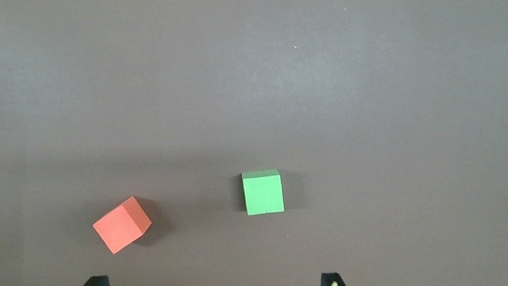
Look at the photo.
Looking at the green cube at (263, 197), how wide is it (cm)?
6
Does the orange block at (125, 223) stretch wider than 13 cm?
no
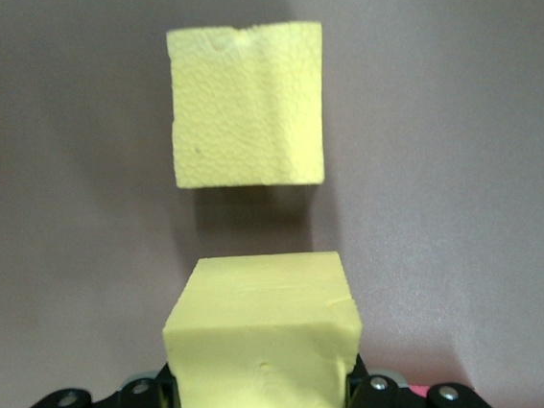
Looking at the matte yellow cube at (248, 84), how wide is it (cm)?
6
